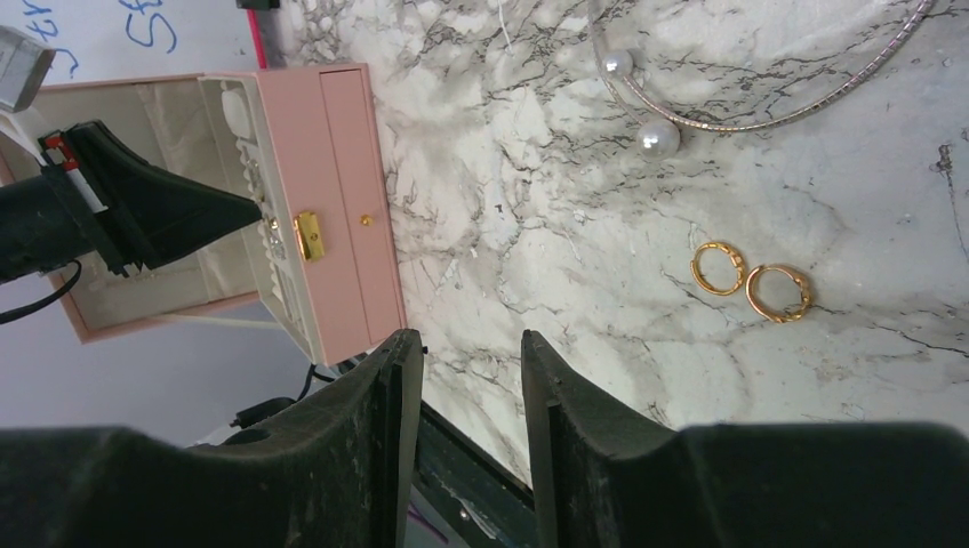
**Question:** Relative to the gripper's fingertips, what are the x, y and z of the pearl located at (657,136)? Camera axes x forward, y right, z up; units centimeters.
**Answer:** (2.9, 6.7, 7.0)

